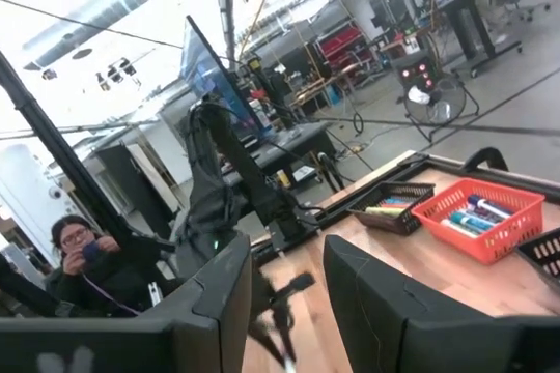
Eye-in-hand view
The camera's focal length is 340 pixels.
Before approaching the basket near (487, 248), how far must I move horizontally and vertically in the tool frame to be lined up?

29.5 cm right and 17.3 cm down

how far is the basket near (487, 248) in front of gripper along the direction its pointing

28.7 cm

